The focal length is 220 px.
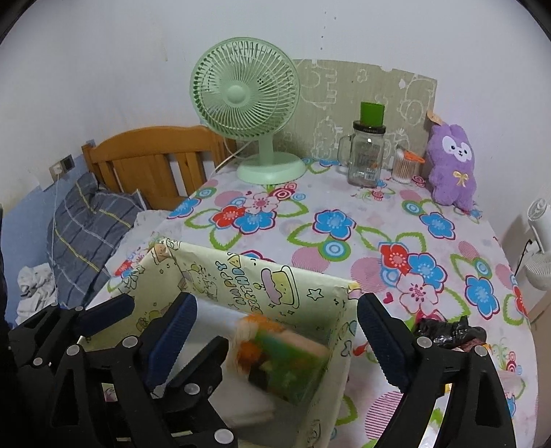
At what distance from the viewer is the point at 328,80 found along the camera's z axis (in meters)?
0.469

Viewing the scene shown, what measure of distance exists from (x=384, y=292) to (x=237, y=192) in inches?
13.71

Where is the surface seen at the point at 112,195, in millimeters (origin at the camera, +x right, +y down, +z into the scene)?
(-740, -141, 814)

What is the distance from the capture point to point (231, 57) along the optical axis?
307 millimetres

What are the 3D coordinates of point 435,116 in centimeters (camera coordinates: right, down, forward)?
(40.5, -28.0, 41.1)

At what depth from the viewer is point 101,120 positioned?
732mm

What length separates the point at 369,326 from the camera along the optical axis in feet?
0.303

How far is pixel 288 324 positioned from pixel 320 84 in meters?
0.543

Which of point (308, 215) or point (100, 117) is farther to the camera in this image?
point (100, 117)

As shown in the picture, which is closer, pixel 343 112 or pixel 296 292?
pixel 296 292

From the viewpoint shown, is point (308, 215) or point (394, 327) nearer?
point (394, 327)

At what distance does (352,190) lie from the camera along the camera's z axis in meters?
0.458

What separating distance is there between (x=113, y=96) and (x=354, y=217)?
1.008 m

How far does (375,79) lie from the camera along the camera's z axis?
1.401ft

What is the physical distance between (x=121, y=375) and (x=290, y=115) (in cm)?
42.8

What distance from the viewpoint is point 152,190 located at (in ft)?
2.785

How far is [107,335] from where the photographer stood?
13.5 cm

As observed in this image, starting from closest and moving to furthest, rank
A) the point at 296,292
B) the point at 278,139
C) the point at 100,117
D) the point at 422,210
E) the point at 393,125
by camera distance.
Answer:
the point at 296,292 < the point at 422,210 < the point at 393,125 < the point at 278,139 < the point at 100,117

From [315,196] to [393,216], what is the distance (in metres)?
0.161

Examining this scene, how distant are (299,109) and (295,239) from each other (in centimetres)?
38.5

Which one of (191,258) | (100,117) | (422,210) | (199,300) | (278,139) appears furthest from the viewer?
(100,117)

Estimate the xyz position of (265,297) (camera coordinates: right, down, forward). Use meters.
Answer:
(-0.009, 0.066, 0.194)

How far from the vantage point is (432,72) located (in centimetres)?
35.2
